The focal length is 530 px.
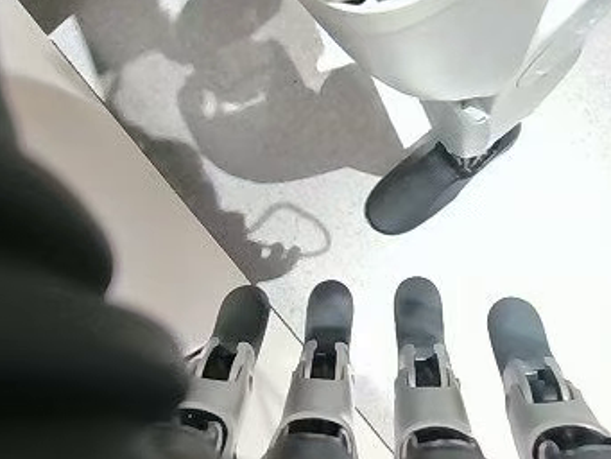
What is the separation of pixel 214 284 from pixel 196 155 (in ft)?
0.597

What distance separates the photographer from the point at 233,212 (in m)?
0.548

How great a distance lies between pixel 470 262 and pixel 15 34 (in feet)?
1.439

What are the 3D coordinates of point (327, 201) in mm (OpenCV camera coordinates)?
(22, -27, 539)

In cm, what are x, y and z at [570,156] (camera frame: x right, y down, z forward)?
(25.3, -6.8, 51.2)

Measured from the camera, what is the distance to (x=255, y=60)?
55.7 centimetres

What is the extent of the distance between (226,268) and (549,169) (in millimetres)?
319

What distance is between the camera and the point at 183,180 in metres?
0.557

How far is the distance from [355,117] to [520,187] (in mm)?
174

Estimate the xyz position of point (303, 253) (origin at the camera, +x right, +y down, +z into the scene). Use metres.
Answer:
(-0.001, 0.024, 0.537)

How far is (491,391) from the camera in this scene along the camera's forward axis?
50.9 centimetres

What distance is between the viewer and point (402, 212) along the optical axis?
0.501 metres

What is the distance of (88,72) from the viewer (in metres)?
0.576

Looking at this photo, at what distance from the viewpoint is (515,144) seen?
52.1cm

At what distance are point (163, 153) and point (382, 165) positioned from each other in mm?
221

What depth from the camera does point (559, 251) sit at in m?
0.508

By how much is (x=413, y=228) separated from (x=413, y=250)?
0.083ft

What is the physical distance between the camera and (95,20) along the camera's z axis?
0.578 m
